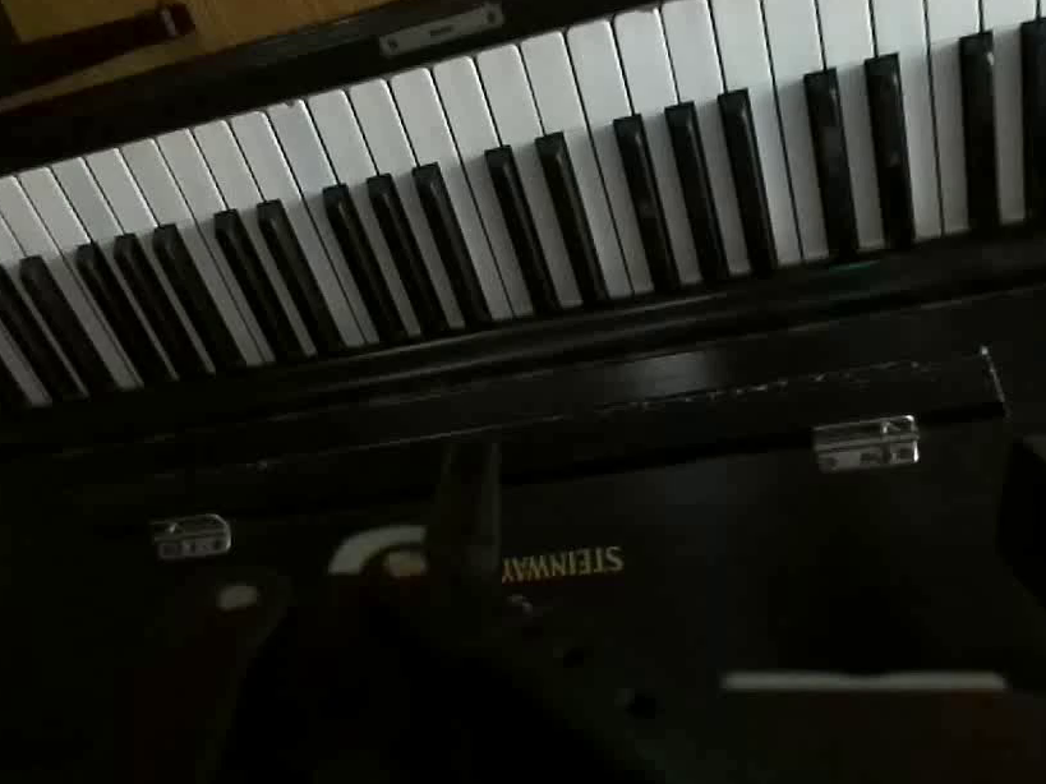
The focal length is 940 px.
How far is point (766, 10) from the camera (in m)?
0.44
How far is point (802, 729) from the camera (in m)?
0.09
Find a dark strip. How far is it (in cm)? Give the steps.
Position in the image: (429, 178)
Opposite edges: (422, 164), (480, 326)
Size in the image = √((480 − 422)² + (326 − 164)²) = 172 px
Actual size ≈ 9.7 cm
Depth = focal length × actual size / size in the image = 940 × 9.7 / 172 = 53.0 cm
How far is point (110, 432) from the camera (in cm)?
58.7
